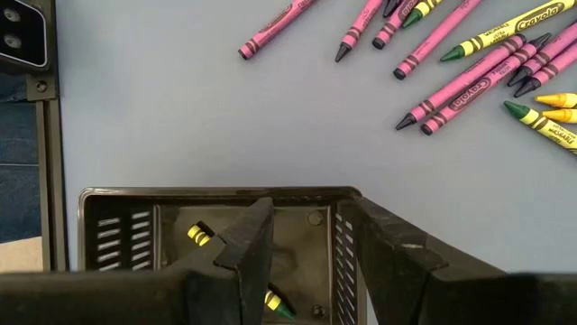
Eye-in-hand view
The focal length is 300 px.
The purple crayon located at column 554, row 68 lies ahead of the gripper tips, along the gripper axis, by 87 millimeters.
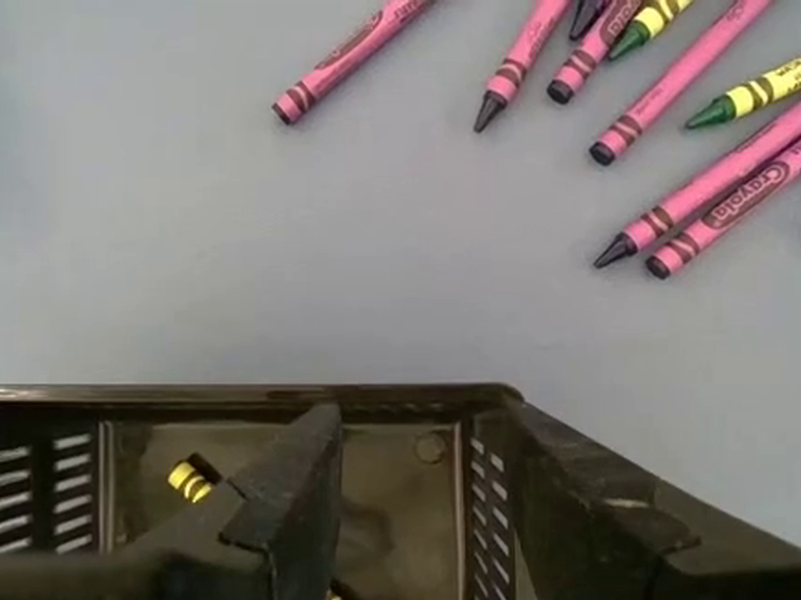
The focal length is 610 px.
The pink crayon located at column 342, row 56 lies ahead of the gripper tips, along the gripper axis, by 122 millimeters.
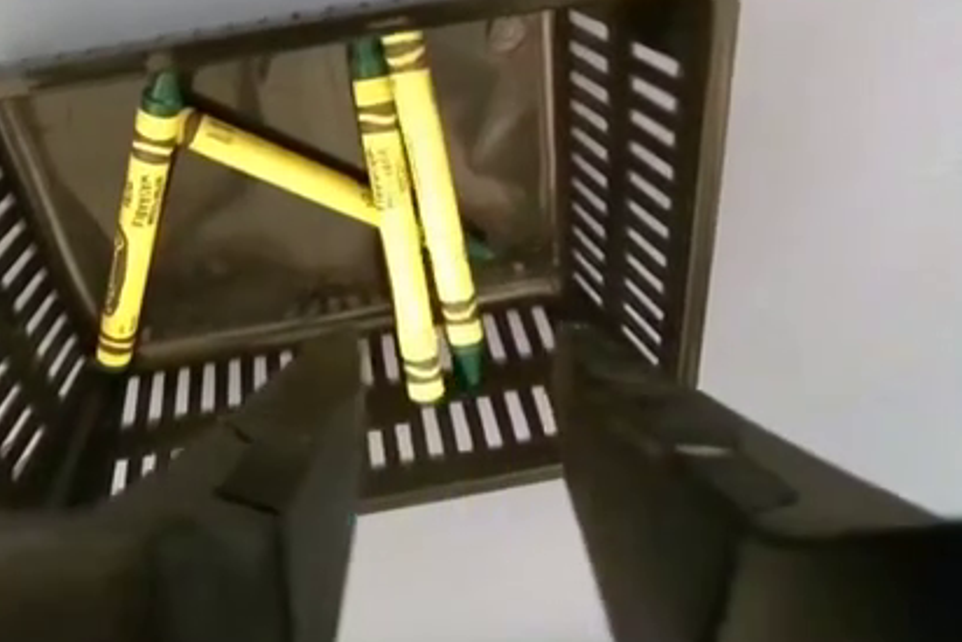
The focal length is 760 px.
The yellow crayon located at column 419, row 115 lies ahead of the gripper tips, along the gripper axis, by 64 millimeters.
